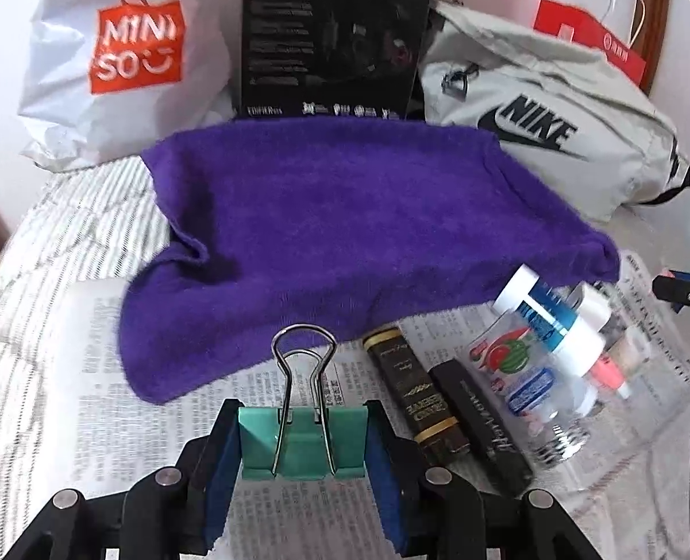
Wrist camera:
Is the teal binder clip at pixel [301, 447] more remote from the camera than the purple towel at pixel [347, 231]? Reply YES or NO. NO
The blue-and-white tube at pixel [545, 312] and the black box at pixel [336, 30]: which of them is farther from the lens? the black box
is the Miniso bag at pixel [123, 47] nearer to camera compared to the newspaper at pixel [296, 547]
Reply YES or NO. NO
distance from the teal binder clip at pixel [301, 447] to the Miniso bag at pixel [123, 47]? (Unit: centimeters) 32.9 centimeters
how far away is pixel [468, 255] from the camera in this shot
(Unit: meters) 0.198 meters
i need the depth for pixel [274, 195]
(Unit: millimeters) 265 millimeters
